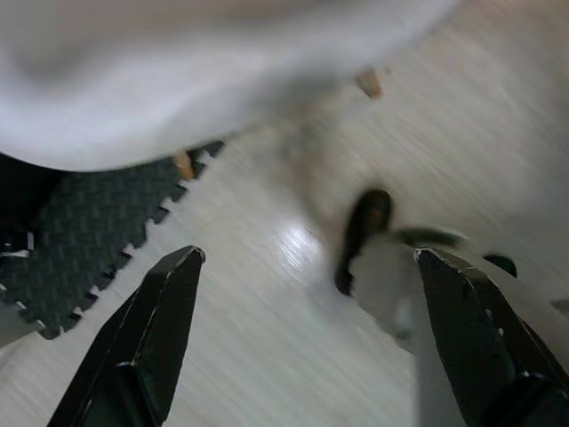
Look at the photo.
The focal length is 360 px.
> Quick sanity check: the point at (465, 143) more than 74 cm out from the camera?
No.
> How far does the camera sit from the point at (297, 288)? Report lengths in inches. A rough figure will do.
Somewhere near 25 in.
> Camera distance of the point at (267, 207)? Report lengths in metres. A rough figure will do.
Close to 0.62 m.
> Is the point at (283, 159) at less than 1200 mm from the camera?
Yes.
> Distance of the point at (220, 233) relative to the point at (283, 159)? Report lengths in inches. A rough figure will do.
Somewhere around 7 in.
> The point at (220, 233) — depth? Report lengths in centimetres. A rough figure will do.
Roughly 63 cm from the viewpoint.
